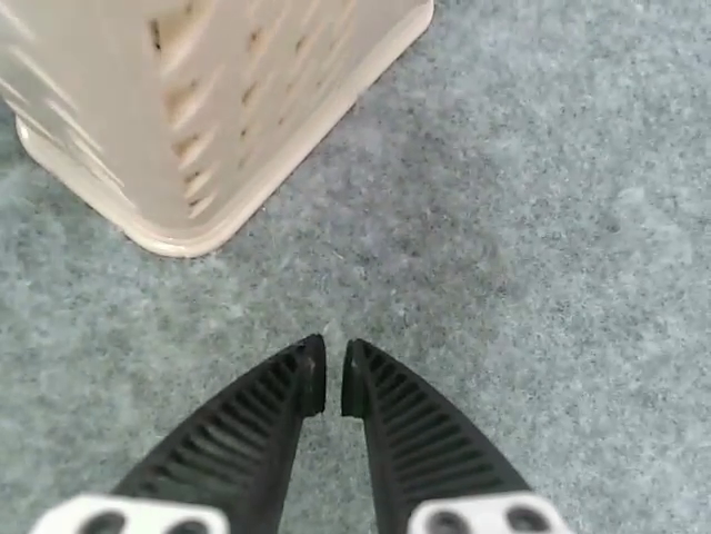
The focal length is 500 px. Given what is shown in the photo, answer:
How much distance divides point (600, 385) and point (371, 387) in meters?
0.099

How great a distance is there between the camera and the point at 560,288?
0.575 feet

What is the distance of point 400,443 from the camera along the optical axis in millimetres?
94

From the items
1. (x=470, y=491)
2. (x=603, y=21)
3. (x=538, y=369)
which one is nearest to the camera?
(x=470, y=491)

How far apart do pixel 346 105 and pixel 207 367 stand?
0.314ft

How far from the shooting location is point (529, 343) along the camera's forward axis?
168 mm

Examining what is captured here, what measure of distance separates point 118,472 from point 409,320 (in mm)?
92

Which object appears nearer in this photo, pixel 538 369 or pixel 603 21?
pixel 538 369

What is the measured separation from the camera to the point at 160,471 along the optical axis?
85 millimetres

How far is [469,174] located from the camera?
0.583 feet

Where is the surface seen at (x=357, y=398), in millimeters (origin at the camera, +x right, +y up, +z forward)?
(2, -32, 121)

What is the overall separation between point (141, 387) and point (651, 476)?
0.536ft

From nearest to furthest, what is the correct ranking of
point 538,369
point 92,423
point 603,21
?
point 92,423 → point 538,369 → point 603,21

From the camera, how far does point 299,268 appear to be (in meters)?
0.156

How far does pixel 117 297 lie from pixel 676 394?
7.32 inches

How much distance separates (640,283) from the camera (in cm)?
18.4

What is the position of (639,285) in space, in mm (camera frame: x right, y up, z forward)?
(104, -8, 183)

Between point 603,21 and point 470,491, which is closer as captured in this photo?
point 470,491

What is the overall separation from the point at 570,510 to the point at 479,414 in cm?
4.1

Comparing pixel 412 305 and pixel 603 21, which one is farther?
pixel 603 21

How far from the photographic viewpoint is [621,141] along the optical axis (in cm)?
19.7

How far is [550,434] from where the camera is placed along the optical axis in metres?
0.162

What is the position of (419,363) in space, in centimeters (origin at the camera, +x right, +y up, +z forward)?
(2.2, -3.1, 15.8)
